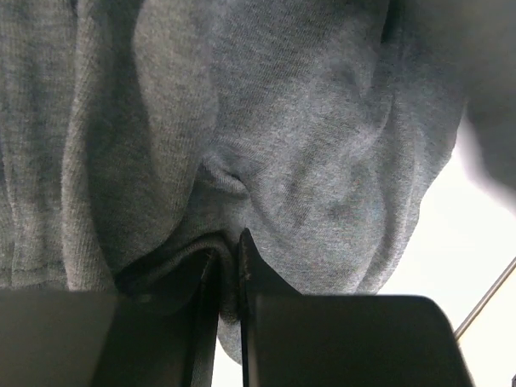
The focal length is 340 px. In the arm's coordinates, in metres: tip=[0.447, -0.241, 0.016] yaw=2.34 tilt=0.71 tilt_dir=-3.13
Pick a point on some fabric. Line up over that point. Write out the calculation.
Fabric: pixel (228, 279)
Where the gripper would land: (229, 234)
Gap right in the picture ≈ -0.010 m
Gap up in the picture ≈ -0.008 m
Picture right, in the arm's axes = (cos(yaw), sin(yaw)) = (cos(2.34), sin(2.34)) = (-0.696, 0.718)
Picture up, in the arm's axes = (-sin(yaw), cos(yaw)) = (-0.718, -0.696)
Move = gap right * picture right + gap up * picture up = -0.010 * (-0.696, 0.718) + (-0.008) * (-0.718, -0.696) = (0.013, -0.002) m
Target = tip + move = (0.447, -0.241) + (0.013, -0.002) = (0.460, -0.243) m
Length of the move = sqrt(0.013^2 + (-0.002)^2) = 0.013 m
Lined up before the move (within 0.02 m)? 0.013 < 0.02, so yes
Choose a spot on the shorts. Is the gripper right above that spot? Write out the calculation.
Shorts: pixel (295, 142)
Where the gripper would land: (229, 234)
Gap right in the picture ≈ 0.032 m
Gap up in the picture ≈ 0.039 m
Picture right, in the arm's axes = (cos(yaw), sin(yaw)) = (cos(2.34), sin(2.34)) = (-0.696, 0.718)
Picture up, in the arm's axes = (-sin(yaw), cos(yaw)) = (-0.718, -0.696)
Move = gap right * picture right + gap up * picture up = 0.032 * (-0.696, 0.718) + 0.039 * (-0.718, -0.696) = (-0.050, -0.004) m
Target = tip + move = (0.447, -0.241) + (-0.050, -0.004) = (0.397, -0.245) m
Length of the move = sqrt((-0.050)^2 + (-0.004)^2) = 0.050 m
Lined up (within 0.02 m)? 0.050 >= 0.02, so no
